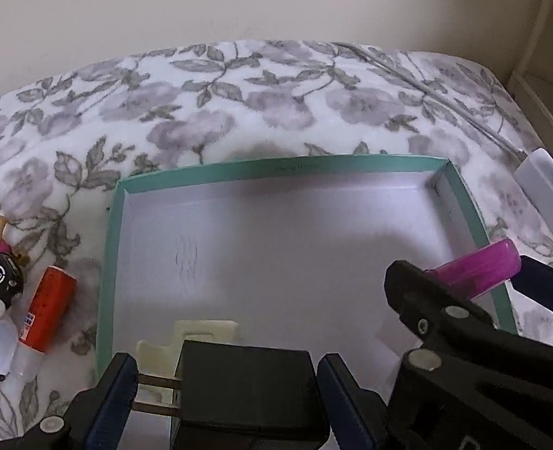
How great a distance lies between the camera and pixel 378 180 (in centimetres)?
23.1

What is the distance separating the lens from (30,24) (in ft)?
0.90

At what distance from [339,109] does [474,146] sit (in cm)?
13.8

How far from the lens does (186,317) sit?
17.8 centimetres

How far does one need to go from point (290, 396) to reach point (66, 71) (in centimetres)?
44.9

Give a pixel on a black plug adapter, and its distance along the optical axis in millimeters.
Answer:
(248, 403), 97 millimeters

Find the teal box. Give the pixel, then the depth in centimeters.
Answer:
(473,218), 19.9 centimeters

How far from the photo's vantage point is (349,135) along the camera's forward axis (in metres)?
0.27

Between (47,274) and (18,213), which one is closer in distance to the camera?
(47,274)

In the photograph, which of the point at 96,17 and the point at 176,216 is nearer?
the point at 176,216

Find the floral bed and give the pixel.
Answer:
(172,118)

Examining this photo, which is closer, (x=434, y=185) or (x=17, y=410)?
(x=17, y=410)

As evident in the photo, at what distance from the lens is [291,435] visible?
9.2 cm

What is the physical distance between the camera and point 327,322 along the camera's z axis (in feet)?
0.59

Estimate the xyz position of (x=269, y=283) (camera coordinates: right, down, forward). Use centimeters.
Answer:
(-0.4, 3.4, 19.2)

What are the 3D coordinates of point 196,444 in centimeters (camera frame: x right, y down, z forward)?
(-2.5, 7.2, 9.1)

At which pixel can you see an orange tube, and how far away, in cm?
(47, 308), 15.8 cm

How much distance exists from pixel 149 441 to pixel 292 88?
0.993ft

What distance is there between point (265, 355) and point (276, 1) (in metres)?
0.38

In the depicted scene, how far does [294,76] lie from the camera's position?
12.25 inches

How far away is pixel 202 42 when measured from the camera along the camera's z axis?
1.171ft
